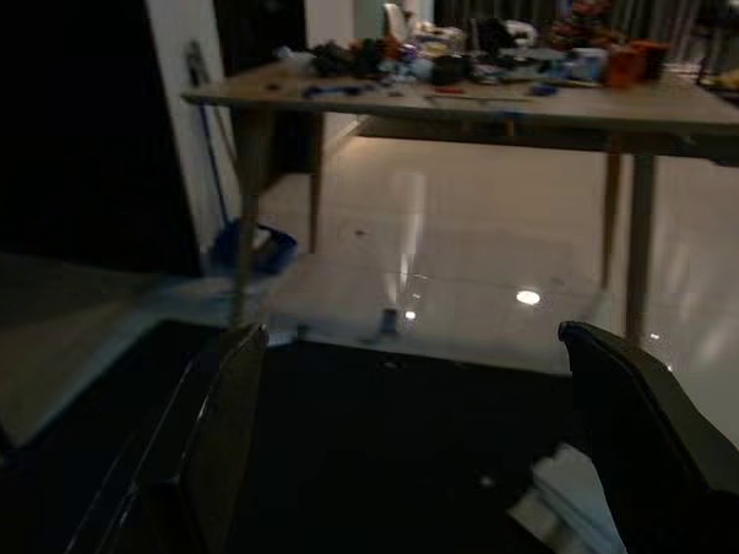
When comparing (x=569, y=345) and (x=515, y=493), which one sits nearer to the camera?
(x=569, y=345)

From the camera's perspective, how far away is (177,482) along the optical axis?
66 mm

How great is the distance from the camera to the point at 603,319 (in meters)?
1.475

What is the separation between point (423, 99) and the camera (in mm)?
1011

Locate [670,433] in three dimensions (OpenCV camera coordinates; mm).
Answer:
(44, 23, 72)

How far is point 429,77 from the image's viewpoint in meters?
1.159

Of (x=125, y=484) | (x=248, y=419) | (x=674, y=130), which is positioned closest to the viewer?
(x=125, y=484)

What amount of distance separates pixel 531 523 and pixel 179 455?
39.17 inches

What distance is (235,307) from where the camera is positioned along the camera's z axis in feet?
4.475

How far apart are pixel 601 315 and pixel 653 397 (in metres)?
1.564

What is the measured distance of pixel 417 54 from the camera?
1263 millimetres

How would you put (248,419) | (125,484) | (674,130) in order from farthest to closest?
(674,130) → (248,419) → (125,484)

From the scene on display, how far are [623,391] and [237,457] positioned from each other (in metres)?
0.067

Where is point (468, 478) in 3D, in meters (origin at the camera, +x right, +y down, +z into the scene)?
(0.199, 0.404, 1.002)

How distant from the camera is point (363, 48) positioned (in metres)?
1.252

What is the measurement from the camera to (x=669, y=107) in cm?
90.8

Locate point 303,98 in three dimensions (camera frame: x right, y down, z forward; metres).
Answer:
(-0.136, -0.365, 1.015)

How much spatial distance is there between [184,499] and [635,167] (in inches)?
42.64

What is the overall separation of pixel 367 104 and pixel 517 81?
0.413m

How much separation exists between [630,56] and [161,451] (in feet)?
4.052

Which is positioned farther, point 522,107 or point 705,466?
point 522,107

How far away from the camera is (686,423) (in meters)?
0.073
